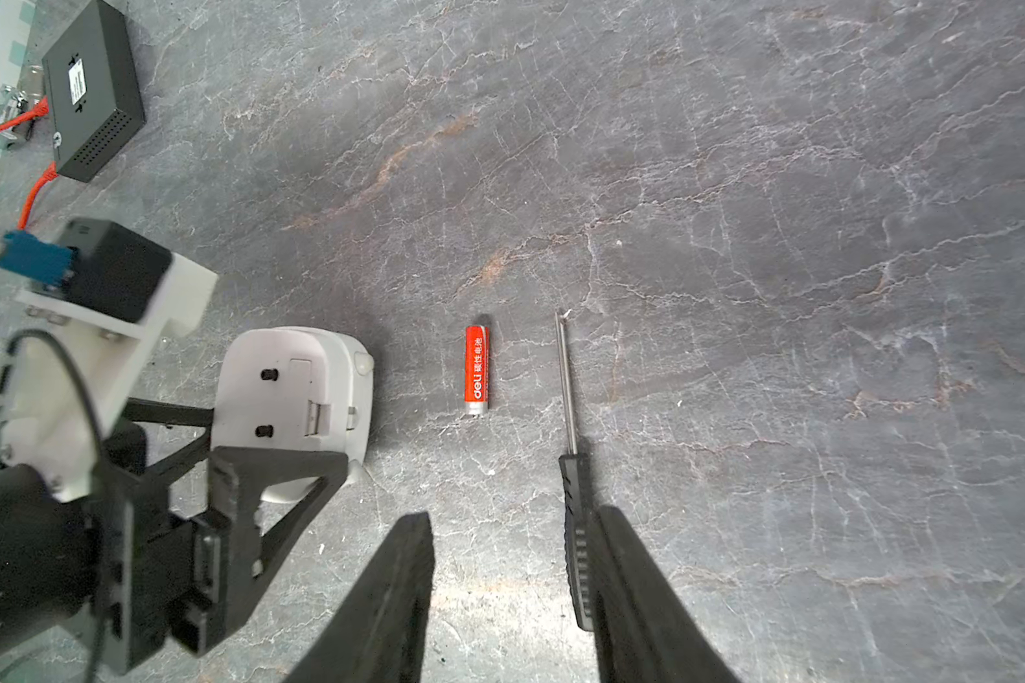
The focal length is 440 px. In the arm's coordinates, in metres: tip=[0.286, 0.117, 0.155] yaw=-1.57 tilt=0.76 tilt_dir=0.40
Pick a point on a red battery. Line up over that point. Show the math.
Red battery: pixel (477, 334)
Spot straight below the gripper: (608, 464)
Offset right in the image ~ -0.071 m
Offset up in the image ~ 0.066 m
Image right, in the arm's axes = (cos(yaw), sin(yaw)) = (cos(-1.57), sin(-1.57)) = (0.001, -1.000)
Image up, in the arm's axes = (-sin(yaw), cos(yaw)) = (1.000, 0.001)
Move = offset right * image right + offset up * image up = -0.071 * (0.001, -1.000) + 0.066 * (1.000, 0.001) = (0.066, 0.071) m
Target = tip + move = (0.286, 0.117) + (0.066, 0.071) = (0.352, 0.188) m
Length of the move = sqrt(0.066**2 + 0.071**2) = 0.097 m
Lined up before the move (within 0.02 m)? 0.097 >= 0.02, so no
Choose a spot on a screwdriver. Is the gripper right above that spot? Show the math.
Screwdriver: pixel (576, 485)
Spot straight below the gripper: (608, 464)
Offset right in the image ~ -0.014 m
Offset up in the image ~ -0.008 m
Image right, in the arm's axes = (cos(yaw), sin(yaw)) = (cos(-1.57), sin(-1.57)) = (0.001, -1.000)
Image up, in the arm's axes = (-sin(yaw), cos(yaw)) = (1.000, 0.001)
Move = offset right * image right + offset up * image up = -0.014 * (0.001, -1.000) + (-0.008) * (1.000, 0.001) = (-0.008, 0.014) m
Target = tip + move = (0.286, 0.117) + (-0.008, 0.014) = (0.278, 0.131) m
Length of the move = sqrt((-0.008)**2 + 0.014**2) = 0.016 m
Lined up (within 0.02 m)? 0.016 < 0.02, so yes
